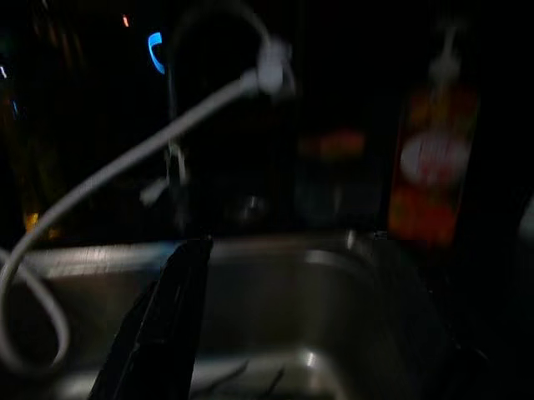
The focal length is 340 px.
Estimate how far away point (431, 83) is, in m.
0.414
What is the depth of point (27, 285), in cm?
44.4
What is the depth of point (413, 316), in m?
0.078
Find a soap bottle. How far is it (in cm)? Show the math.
Location: (438, 121)
Endpoints: (415, 240), (457, 25)
Span in pixels = √((457 - 415)² + (240 - 25)²) = 219 px
Physical span ≈ 27.1 cm
Depth = focal length × physical span / span in pixels = 340 × 27.1 / 219 = 42.1 cm
